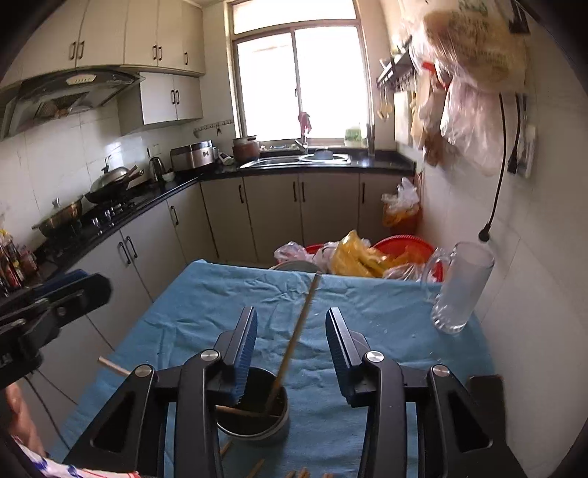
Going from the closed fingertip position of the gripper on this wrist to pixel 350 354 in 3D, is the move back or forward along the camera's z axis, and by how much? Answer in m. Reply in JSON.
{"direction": "back", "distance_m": 0.049}

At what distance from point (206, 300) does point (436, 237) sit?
901mm

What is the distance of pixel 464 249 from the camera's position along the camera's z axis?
29.1 cm

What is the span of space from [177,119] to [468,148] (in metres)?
1.867

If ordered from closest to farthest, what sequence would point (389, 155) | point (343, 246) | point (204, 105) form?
1. point (343, 246)
2. point (389, 155)
3. point (204, 105)

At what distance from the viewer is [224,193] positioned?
1475 mm

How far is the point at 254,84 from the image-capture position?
155.8cm

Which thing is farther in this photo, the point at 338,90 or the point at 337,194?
the point at 338,90

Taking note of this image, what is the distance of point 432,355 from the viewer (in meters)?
0.292

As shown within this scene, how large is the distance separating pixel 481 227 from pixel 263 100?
189.4 cm

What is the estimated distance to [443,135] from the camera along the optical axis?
1.391 ft

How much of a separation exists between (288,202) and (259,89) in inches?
45.51

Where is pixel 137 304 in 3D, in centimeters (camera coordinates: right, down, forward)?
(-82.3, 26.9, 99.4)

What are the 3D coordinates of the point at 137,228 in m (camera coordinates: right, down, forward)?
(-0.799, -0.133, 0.984)

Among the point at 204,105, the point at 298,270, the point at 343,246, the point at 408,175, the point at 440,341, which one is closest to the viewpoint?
the point at 440,341

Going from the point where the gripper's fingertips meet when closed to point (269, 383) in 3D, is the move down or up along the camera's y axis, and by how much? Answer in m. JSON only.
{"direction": "down", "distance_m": 0.098}

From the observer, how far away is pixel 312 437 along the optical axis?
0.712ft

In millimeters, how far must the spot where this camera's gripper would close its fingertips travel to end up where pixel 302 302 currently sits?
312

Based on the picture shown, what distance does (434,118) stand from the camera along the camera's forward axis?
56.2 cm

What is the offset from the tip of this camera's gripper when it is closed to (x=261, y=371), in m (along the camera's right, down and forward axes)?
(-0.031, 0.086, 0.083)

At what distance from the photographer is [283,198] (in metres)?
1.404

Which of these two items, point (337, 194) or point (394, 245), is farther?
point (337, 194)

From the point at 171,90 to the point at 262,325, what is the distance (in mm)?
1847

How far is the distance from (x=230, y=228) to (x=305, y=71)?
4.755ft

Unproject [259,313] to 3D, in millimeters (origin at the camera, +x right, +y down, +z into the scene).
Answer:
(-59, 113, 421)

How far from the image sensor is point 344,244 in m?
0.770
